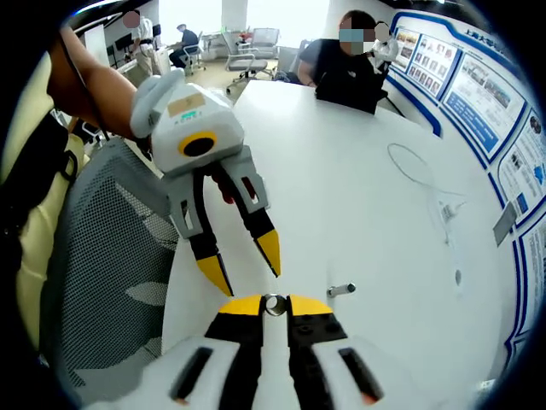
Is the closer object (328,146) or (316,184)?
(316,184)

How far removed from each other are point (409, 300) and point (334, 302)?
0.491ft

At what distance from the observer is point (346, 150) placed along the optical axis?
377 millimetres

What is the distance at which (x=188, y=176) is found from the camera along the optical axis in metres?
0.146

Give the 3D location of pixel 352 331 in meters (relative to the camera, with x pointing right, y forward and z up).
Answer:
(0.108, 0.195, -0.170)

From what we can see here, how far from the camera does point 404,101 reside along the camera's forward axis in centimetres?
209.4

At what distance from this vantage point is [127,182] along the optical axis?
0.173 m

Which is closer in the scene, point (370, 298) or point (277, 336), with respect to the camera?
point (277, 336)

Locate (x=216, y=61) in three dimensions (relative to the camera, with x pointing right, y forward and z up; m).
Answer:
(-1.414, 2.966, 3.531)

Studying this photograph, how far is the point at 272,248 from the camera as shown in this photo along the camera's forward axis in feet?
0.542

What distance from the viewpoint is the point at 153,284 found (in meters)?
0.350

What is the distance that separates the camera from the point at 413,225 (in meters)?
0.295

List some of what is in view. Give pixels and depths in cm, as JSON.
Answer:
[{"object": "pin", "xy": [341, 291], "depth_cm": 18.6}]

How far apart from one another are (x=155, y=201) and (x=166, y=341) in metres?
0.201

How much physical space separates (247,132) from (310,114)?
7.89 inches

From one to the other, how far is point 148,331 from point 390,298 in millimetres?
579

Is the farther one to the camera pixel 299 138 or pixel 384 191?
pixel 299 138

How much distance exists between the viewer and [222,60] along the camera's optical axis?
2.950m
